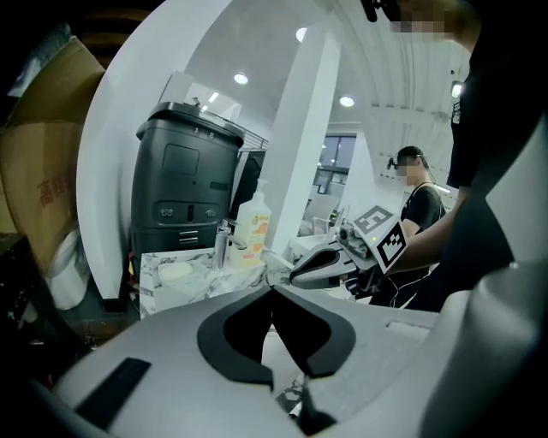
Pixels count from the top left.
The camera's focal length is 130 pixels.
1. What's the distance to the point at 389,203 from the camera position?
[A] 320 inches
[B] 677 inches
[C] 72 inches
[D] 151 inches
[D] 151 inches
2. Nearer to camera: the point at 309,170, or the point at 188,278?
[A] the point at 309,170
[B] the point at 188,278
[B] the point at 188,278
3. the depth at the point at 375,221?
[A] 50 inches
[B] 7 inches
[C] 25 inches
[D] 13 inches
[B] 7 inches
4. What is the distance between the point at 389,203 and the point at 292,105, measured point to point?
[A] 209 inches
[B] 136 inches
[A] 209 inches
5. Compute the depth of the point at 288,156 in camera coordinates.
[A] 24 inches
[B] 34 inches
[A] 24 inches
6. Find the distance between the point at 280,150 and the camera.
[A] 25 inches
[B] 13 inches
[A] 25 inches
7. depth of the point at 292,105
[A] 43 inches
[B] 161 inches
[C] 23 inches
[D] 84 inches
[C] 23 inches
